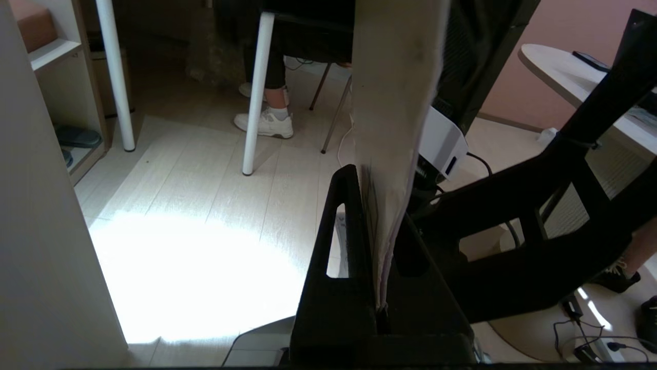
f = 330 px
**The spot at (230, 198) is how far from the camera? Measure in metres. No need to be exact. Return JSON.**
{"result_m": 1.32}

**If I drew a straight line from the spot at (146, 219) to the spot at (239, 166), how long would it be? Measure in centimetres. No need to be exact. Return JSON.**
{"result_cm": 45}

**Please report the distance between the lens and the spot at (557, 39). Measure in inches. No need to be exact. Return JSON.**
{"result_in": 82}

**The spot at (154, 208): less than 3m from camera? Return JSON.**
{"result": true}

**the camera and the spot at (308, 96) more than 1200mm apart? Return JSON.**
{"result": true}

